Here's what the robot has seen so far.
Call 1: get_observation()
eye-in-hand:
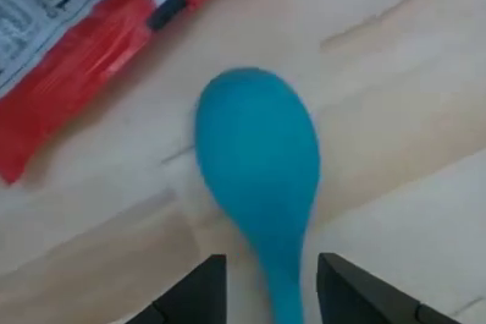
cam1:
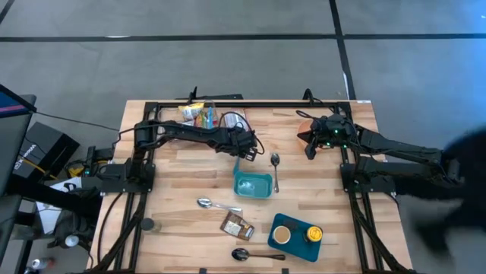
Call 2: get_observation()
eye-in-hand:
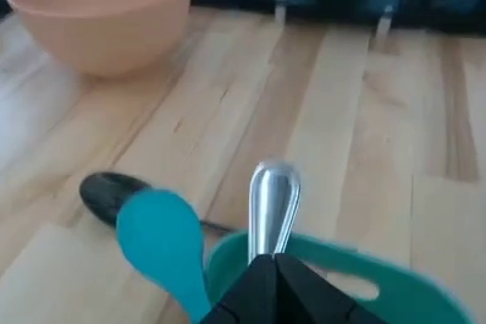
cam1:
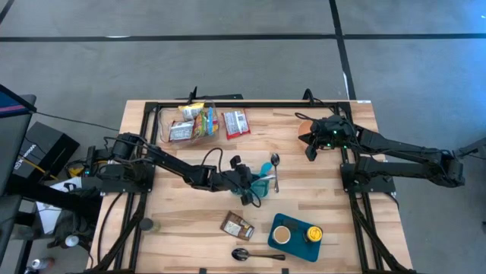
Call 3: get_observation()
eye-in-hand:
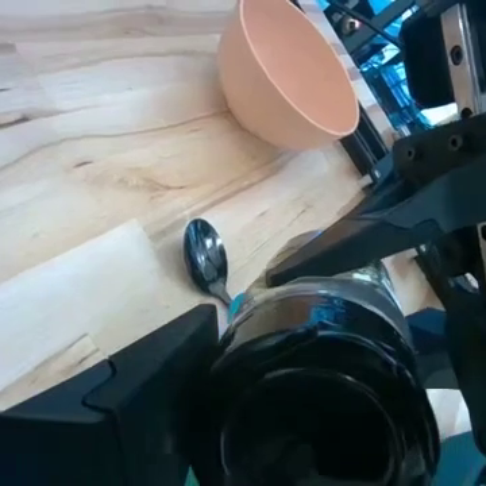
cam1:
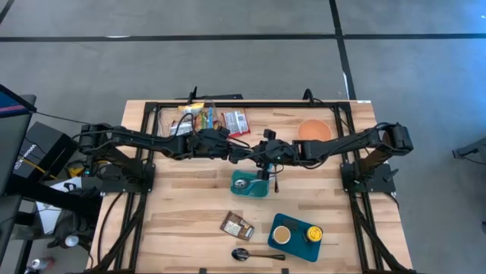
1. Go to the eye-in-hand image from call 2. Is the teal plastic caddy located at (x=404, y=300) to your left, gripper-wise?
No
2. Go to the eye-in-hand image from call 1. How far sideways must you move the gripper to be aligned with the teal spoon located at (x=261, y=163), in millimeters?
5mm left
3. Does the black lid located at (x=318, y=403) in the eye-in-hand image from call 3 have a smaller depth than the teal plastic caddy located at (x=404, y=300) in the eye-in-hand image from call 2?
Yes
